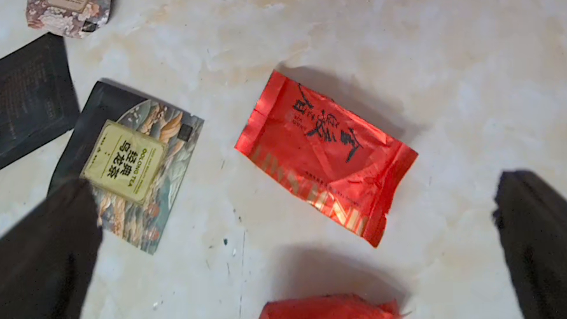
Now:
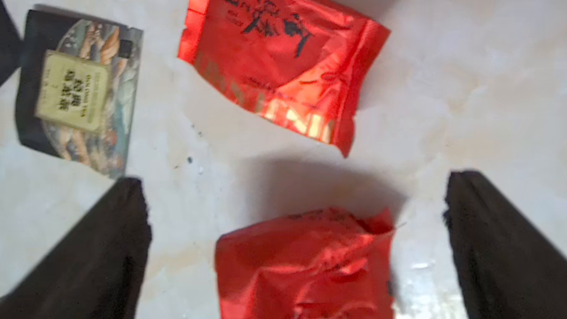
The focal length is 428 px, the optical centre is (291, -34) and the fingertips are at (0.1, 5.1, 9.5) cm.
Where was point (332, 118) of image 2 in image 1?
[366, 214]
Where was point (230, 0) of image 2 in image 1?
[297, 109]
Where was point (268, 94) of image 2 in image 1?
[321, 187]
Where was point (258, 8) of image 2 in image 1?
[322, 118]
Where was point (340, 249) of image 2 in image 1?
out of view
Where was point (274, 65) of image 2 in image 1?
[328, 165]
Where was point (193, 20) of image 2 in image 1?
[256, 119]
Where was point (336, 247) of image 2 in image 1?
out of view
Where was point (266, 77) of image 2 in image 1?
[320, 173]
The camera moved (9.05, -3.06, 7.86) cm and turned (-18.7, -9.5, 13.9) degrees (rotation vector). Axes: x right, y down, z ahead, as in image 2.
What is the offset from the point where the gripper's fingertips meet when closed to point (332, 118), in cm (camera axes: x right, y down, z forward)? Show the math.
Same point in image 1: (366, 214)
Lens distortion: small
With the camera's turn undone = (366, 214) rotated by (18.7, 9.5, -13.9) degrees = (467, 30)
Parallax in x = 467 - 332 = 135 px
Pixels from centre = 467 - 291 = 176 px
Depth = (focal length * move right - pixels from centre * move ahead) / parallax = (428 * 9.05 - 176 * 7.86) / 135 = (3873.4 - 1383.36) / 135 = 2490.04 / 135 = 18.4 cm
Right of the camera: about 1.8 cm
Down from the camera: about 6.1 cm
Offset = (right, down, depth) - fingertips = (1.8, 6.1, 18.4) - (0.1, 5.1, 9.5) = (1.7, 1.0, 8.9) cm
Would closing now pinch that exact spot? no
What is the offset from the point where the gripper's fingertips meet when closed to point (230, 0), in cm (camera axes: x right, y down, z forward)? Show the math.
Same point in image 1: (297, 109)
Lens distortion: small
With the camera's turn undone = (297, 109) rotated by (18.7, 9.5, -13.9) degrees = (383, -47)
Parallax in x = 383 - 230 = 153 px
Pixels from centre = 383 - 291 = 92 px
Depth = (focal length * move right - pixels from centre * move ahead) / parallax = (428 * 9.05 - 92 * 7.86) / 153 = (3873.4 - 723.12) / 153 = 3150.28 / 153 = 20.6 cm
Right of the camera: about -3.0 cm
Down from the camera: about 1.5 cm
Offset = (right, down, depth) - fingertips = (-3.0, 1.5, 20.6) - (0.1, 5.1, 9.5) = (-3.1, -3.6, 11.1) cm
Would closing now pinch that exact spot? no
